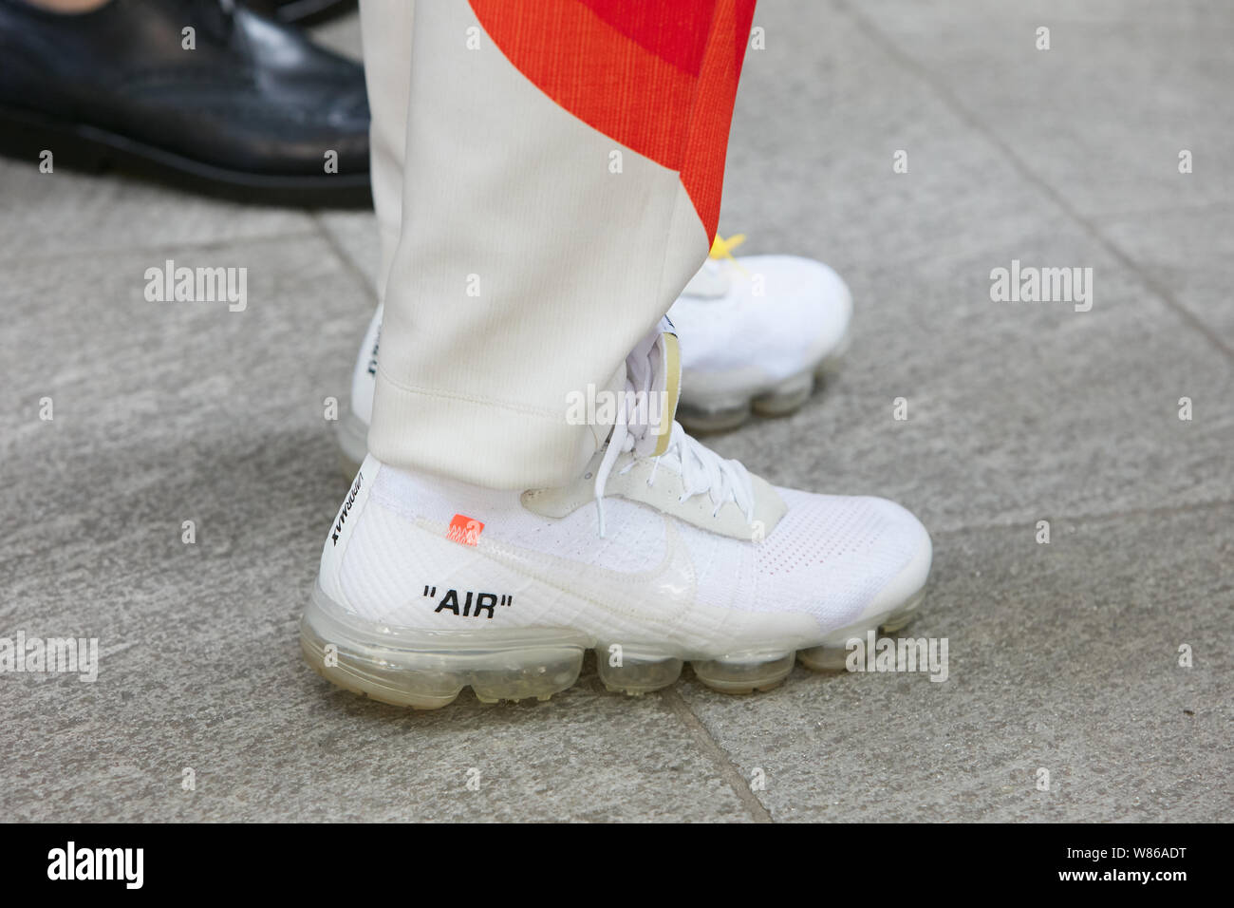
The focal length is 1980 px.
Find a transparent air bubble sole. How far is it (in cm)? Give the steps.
Position in the image: (532, 661)
Endpoints: (305, 656), (902, 627)
Apparent size = √((902 - 305)² + (656 - 627)²) = 598 px
Physical size ≈ 27.7 cm
Depth = focal length · physical size / apparent size = 1980 · 27.7 / 598 = 91.7 cm
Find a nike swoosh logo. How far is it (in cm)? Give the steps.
Position in the image: (604, 579)
Endpoints: (416, 522), (695, 592)
Apparent size = √((695 - 416)² + (592 - 522)²) = 288 px
Physical size ≈ 13.3 cm
Depth = focal length · physical size / apparent size = 1980 · 13.3 / 288 = 91.4 cm
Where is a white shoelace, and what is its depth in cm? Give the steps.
Position in the image: (678, 450)
Endpoints: (621, 403), (752, 521)
Apparent size = √((752 - 621)² + (521 - 403)²) = 176 px
Physical size ≈ 8.3 cm
Depth = focal length · physical size / apparent size = 1980 · 8.3 / 176 = 93.4 cm
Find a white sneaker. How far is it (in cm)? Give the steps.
Position in the image: (603, 576)
Endpoints: (311, 600), (928, 551)
Apparent size = √((928 - 311)² + (600 - 551)²) = 619 px
Physical size ≈ 28.7 cm
Depth = focal length · physical size / apparent size = 1980 · 28.7 / 619 = 91.8 cm
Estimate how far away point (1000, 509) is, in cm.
111.1
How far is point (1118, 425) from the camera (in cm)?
119.9
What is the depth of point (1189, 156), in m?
1.57
